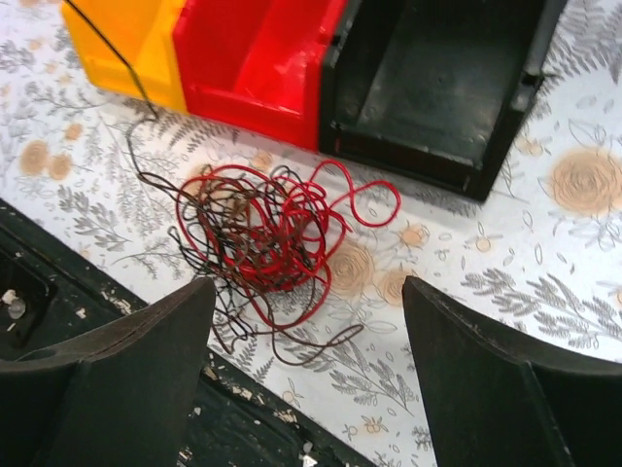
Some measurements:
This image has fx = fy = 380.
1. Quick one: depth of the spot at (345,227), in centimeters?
Depth: 28.8 centimeters.
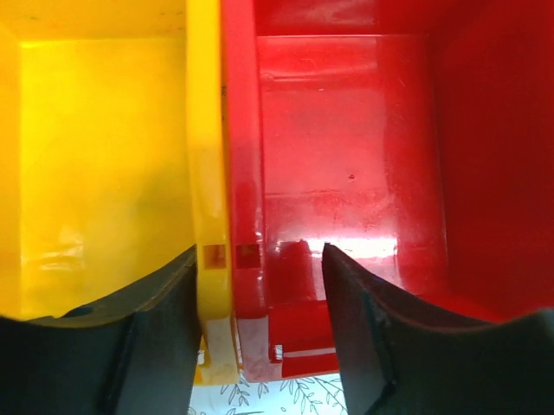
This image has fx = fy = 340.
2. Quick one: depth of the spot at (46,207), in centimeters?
Depth: 17.2 centimeters.
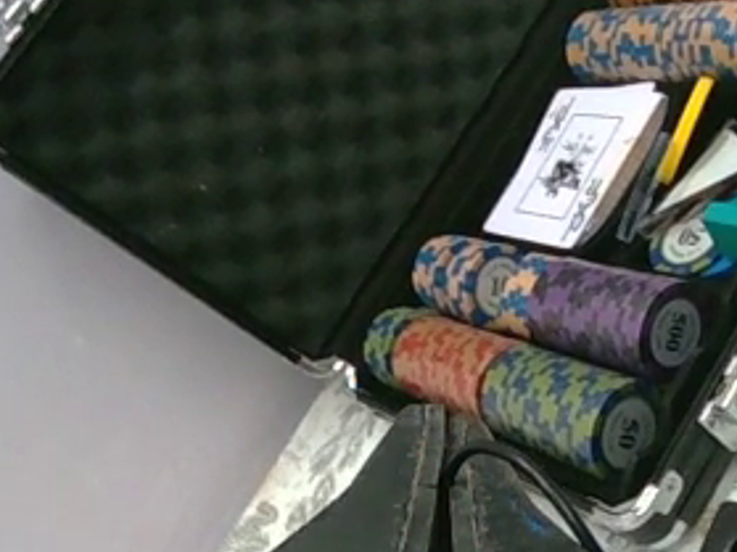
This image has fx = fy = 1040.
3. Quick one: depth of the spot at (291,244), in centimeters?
Depth: 52.4 centimeters.
